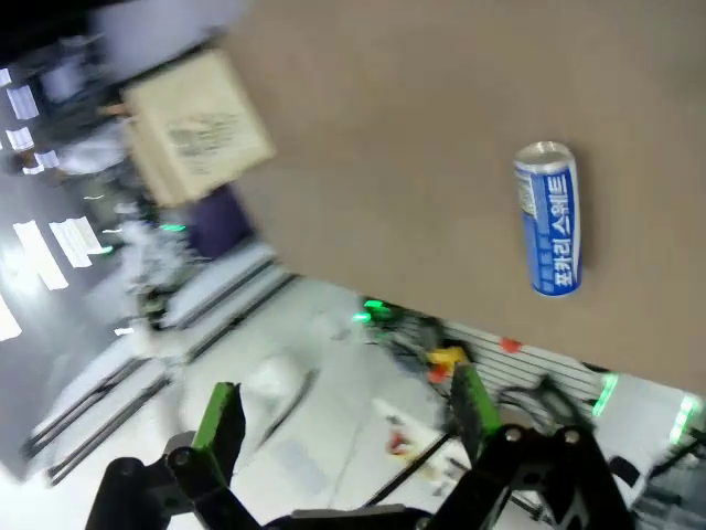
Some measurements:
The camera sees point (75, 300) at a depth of 405 centimetres.
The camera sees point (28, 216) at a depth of 368 centimetres.
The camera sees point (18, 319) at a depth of 248 centimetres.
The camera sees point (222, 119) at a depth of 69 centimetres.
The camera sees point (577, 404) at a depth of 68 centimetres.
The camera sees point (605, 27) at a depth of 21 centimetres.
